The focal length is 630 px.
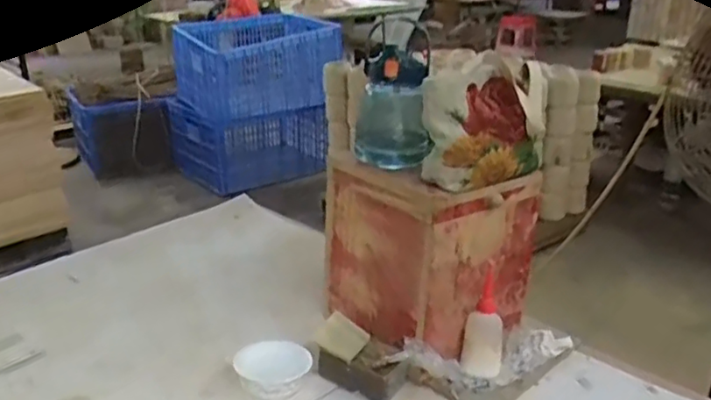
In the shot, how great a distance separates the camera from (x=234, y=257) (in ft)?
4.262

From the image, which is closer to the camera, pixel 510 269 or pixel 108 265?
pixel 510 269

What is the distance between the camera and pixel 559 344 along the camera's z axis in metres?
1.062

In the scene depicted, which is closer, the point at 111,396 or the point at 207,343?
the point at 111,396

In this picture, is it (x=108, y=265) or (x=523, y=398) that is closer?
(x=523, y=398)

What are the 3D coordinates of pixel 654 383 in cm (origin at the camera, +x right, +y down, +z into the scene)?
(48.0, 29.4, 101.7)

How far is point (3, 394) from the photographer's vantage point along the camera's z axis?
0.938 metres

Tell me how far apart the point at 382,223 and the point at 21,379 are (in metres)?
0.607

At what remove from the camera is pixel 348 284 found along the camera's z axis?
3.493 feet

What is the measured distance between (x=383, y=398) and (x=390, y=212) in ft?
0.905

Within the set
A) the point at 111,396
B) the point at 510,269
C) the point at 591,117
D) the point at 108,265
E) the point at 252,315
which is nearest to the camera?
the point at 111,396

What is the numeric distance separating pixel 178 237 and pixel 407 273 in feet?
2.198

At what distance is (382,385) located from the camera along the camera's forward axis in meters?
0.929

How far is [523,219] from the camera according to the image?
3.351ft

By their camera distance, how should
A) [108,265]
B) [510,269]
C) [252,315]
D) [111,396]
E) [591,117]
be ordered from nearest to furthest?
[111,396]
[510,269]
[252,315]
[108,265]
[591,117]

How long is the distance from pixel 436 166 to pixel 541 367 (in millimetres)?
390

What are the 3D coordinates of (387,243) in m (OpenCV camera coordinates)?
(0.049, 0.067, 0.973)

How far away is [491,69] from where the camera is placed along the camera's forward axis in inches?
34.90

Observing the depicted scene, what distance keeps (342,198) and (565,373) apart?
0.452 meters

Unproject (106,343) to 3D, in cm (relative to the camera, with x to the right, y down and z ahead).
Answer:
(-42.3, 24.3, 107.8)

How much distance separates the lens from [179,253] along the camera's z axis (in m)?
1.345

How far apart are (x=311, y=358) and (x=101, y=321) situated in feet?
1.409

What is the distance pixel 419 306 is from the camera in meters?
0.949
